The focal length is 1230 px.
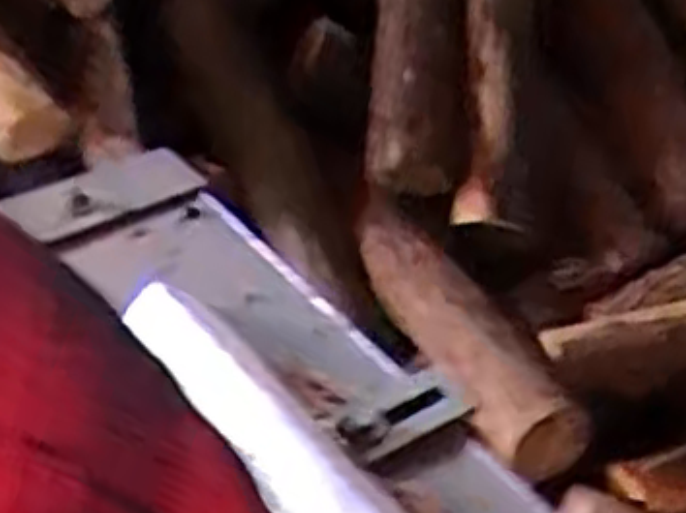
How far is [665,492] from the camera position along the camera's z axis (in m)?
1.240

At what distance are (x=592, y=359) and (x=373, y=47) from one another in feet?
1.911

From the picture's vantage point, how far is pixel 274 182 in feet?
4.895

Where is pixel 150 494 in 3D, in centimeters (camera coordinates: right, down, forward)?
(-3.4, 4.2, 21.9)

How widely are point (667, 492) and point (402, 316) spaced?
0.348m

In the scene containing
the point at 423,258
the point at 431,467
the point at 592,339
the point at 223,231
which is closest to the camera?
the point at 431,467

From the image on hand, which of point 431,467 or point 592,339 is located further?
point 592,339

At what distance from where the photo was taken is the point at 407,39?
58.56 inches

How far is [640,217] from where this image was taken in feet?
5.624

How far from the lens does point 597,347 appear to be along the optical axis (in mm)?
1210

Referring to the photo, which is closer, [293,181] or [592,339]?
[592,339]

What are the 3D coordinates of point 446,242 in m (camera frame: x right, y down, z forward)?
(0.126, -0.016, 1.488)

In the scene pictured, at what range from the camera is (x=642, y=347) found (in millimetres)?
1209

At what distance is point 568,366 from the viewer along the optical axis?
1259 mm

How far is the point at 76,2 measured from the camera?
1.554 metres

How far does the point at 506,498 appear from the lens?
65.8 cm

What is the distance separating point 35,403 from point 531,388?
3.207 feet

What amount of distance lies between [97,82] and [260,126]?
0.191 metres

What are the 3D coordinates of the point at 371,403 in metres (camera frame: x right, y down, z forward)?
(0.016, 0.082, 0.681)

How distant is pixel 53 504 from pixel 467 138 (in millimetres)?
1252

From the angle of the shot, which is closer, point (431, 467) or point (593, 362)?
point (431, 467)

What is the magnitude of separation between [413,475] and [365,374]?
7.6 cm

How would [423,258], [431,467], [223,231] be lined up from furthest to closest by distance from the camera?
1. [423,258]
2. [223,231]
3. [431,467]
